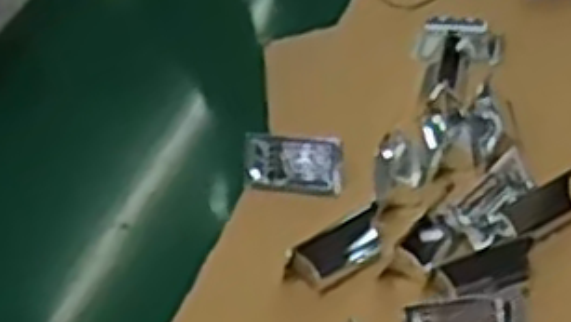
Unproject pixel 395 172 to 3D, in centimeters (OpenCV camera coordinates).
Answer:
(7.1, 0.7, 74.7)

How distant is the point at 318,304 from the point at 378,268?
4.3 centimetres

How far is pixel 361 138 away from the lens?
2.572 ft

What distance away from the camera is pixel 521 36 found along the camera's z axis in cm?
87.8

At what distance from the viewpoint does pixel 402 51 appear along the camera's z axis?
851 mm

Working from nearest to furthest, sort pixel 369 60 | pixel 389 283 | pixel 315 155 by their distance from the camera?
1. pixel 389 283
2. pixel 315 155
3. pixel 369 60

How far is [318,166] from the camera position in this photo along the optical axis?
767 millimetres

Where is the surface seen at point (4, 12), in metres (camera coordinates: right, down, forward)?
(-0.244, -0.130, 1.041)

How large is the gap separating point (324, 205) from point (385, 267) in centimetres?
7.8

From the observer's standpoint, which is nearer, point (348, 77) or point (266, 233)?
point (266, 233)

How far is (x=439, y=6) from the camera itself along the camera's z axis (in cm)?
91.6

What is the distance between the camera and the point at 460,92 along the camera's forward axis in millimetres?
813

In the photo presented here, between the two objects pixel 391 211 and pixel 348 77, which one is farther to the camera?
pixel 348 77

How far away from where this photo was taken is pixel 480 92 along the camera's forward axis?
2.598ft

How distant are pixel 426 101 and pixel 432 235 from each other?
0.14m

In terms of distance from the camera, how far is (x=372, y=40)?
0.87 meters

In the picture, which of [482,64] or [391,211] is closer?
[391,211]

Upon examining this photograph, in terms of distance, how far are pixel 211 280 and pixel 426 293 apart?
0.433 ft

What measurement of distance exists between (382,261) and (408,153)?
0.10 m

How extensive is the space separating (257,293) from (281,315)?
0.03 meters

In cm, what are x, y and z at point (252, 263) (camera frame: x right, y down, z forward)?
(-2.0, 6.2, 70.2)

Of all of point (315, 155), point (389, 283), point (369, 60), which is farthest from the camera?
point (369, 60)

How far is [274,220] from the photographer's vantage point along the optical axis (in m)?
0.74
